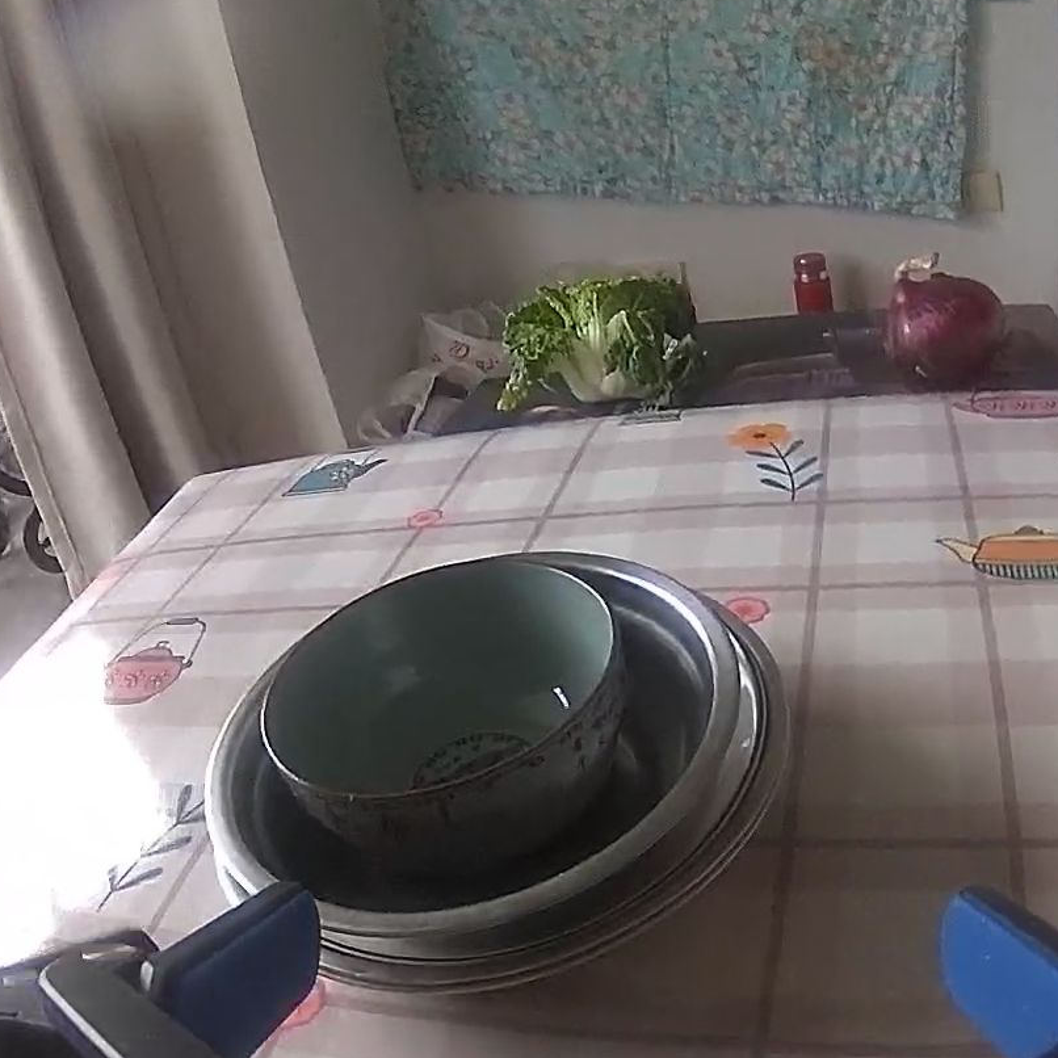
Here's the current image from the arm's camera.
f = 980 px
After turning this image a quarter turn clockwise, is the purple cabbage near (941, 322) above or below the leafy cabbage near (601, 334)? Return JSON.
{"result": "below"}

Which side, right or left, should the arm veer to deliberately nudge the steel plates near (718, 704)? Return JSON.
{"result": "right"}

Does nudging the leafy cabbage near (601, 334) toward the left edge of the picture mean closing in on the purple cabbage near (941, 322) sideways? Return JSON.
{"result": "no"}

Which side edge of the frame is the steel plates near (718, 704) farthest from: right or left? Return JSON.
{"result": "left"}

